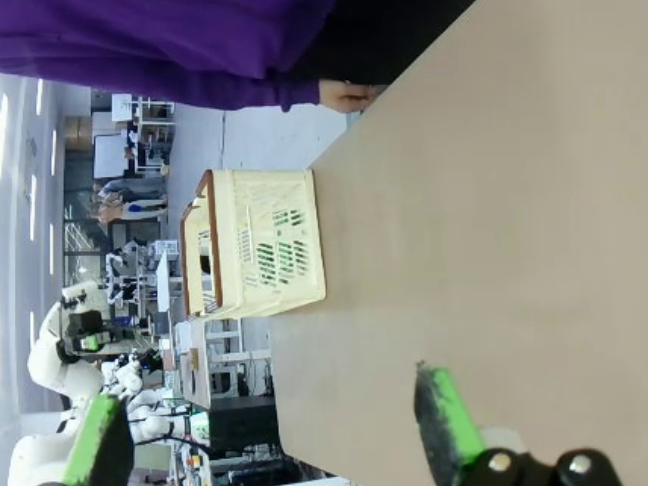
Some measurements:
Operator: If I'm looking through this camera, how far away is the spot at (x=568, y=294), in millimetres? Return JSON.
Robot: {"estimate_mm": 441}
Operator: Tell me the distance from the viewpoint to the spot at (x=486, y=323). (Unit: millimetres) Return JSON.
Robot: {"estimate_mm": 548}
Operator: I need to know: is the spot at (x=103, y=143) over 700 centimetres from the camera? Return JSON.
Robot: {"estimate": false}
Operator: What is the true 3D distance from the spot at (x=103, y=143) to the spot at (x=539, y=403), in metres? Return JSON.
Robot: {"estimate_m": 4.959}
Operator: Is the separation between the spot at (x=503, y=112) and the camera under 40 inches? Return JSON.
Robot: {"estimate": true}
